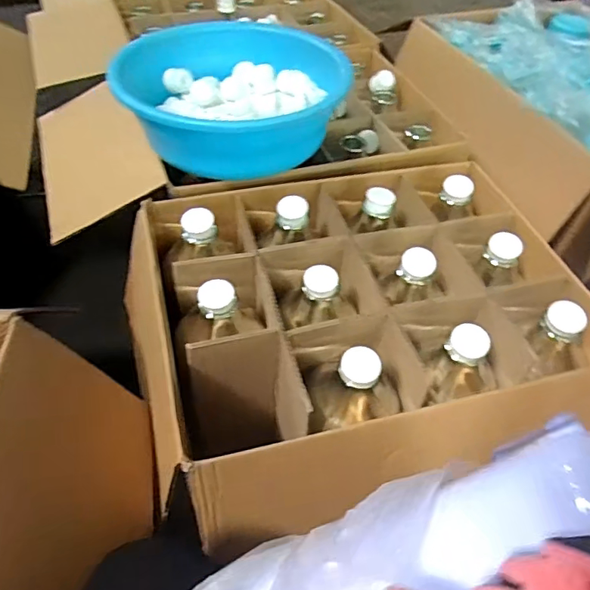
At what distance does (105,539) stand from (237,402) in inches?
9.40

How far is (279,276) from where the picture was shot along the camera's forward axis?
0.755m

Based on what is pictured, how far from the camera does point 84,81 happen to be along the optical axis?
1.325 meters

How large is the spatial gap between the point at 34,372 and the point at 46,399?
33 mm

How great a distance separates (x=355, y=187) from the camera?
2.778 feet

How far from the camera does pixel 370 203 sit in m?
0.805

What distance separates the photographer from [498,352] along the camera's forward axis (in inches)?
27.33

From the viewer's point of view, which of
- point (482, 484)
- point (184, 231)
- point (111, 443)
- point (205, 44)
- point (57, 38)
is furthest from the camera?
point (57, 38)

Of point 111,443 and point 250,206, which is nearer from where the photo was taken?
point 111,443

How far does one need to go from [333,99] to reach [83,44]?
0.865 meters

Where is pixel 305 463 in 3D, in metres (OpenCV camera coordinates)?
(0.011, 0.189, 0.562)

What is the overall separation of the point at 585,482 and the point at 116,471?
516 mm

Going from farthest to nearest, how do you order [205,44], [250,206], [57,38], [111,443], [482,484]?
[57,38] → [205,44] → [250,206] → [111,443] → [482,484]

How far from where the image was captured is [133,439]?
2.105 feet

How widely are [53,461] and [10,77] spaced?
819 mm

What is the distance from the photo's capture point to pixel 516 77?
3.201 ft

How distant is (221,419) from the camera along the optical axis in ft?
2.479

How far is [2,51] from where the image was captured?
101.8cm

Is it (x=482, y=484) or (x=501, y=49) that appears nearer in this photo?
(x=482, y=484)

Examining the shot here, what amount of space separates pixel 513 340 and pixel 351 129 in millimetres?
561

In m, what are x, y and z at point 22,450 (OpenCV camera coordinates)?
(-0.272, 0.155, 0.500)

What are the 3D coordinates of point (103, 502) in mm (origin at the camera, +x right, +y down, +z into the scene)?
(-221, 239, 577)
